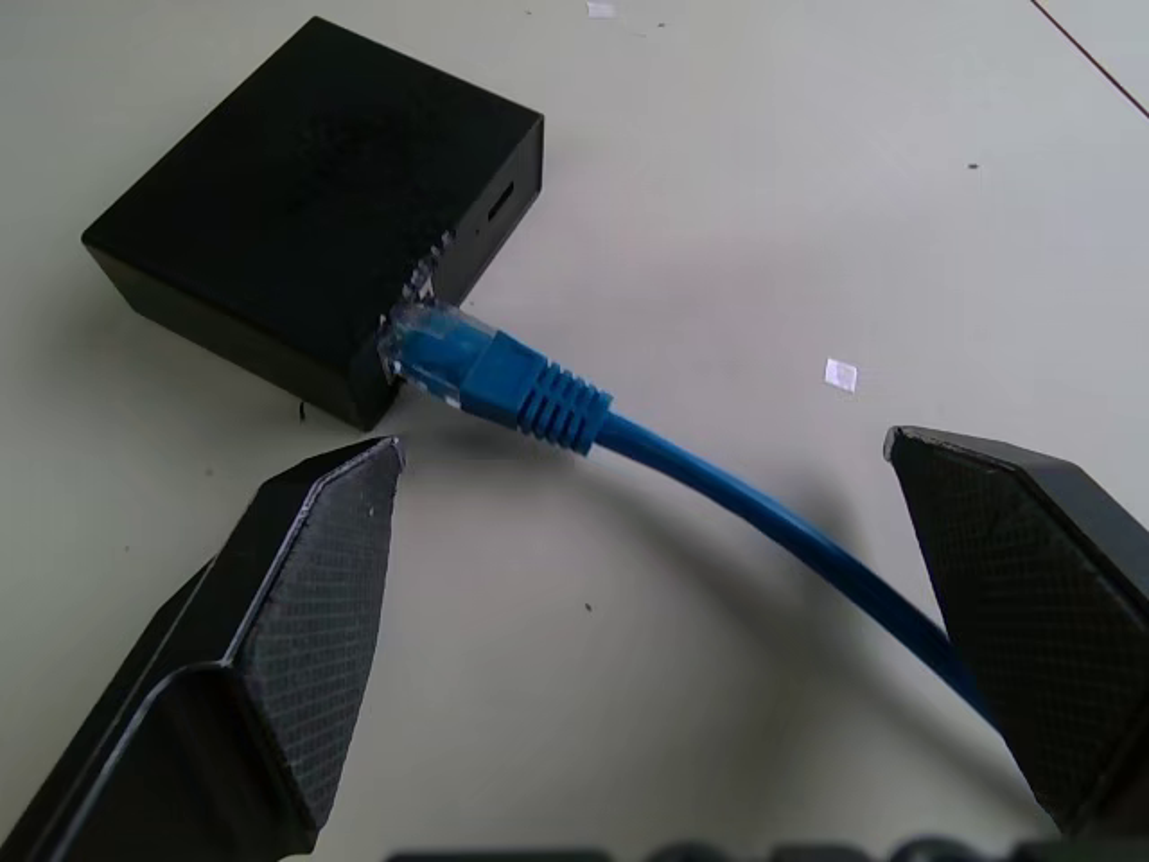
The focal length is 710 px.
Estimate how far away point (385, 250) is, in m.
0.105
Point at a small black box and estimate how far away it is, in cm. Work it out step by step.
Location: (356, 175)
Edge pixels: (213, 351), (417, 62)
Apparent size = sqrt((417 - 213)^2 + (351 - 62)^2) = 354 px
Real size ≈ 6.0 cm
Depth = focal length * real size / apparent size = 710 * 6.0 / 354 = 12.0 cm
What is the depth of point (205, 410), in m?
0.113
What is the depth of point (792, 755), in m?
0.097
